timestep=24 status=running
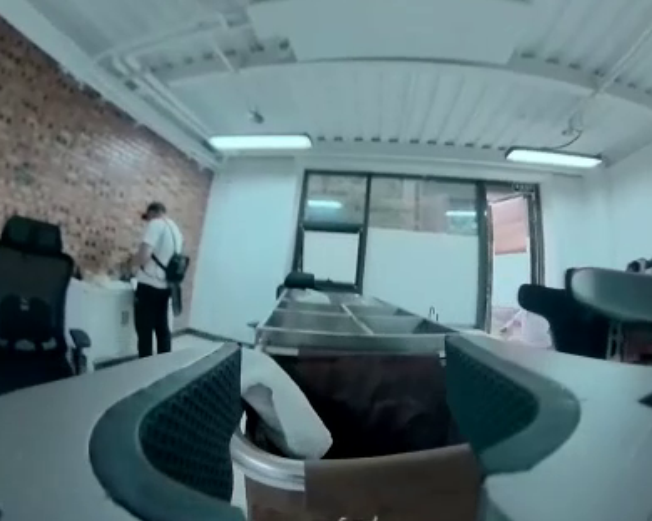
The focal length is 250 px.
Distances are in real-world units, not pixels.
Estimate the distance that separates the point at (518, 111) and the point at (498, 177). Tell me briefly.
The distance is about 1.33 metres.
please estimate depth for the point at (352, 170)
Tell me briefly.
Approximately 3.56 metres.
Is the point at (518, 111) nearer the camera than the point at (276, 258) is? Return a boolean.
true
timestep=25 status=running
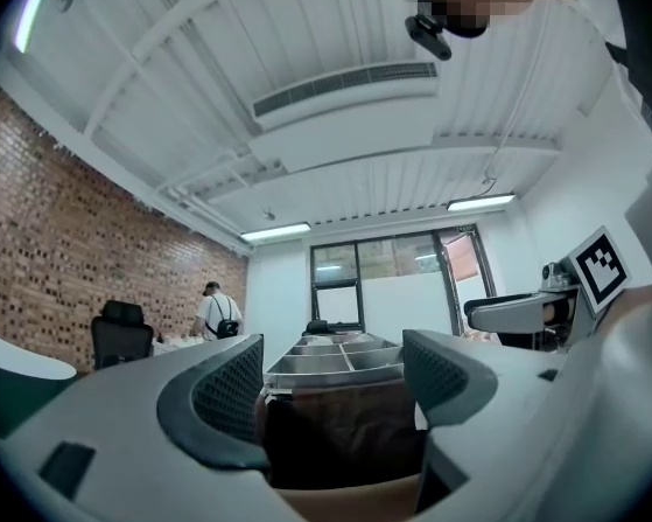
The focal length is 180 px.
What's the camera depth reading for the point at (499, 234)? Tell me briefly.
Roughly 2.64 metres from the viewpoint.
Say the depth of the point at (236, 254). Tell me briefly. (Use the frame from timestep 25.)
I'd estimate 3.59 metres.
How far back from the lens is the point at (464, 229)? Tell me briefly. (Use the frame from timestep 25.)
About 3.10 metres from the camera.
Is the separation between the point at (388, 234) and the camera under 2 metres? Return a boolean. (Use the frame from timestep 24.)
false
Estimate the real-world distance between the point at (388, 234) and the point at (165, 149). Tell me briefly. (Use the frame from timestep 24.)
Around 3.19 metres, point to point.
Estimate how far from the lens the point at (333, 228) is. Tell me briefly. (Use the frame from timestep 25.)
It's about 3.46 metres away.
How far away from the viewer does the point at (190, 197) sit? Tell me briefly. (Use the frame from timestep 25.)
1.96 metres, roughly.
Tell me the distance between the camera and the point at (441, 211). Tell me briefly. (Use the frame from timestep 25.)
The camera is 2.93 metres from the point at (441, 211).
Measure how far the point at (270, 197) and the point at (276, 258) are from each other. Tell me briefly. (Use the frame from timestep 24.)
Just about 0.89 metres.
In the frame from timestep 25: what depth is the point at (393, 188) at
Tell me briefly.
The camera is 2.50 metres from the point at (393, 188).
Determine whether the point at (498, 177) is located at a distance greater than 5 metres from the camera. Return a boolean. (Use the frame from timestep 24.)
false
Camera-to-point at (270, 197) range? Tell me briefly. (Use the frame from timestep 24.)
It's roughly 3.59 metres from the lens.
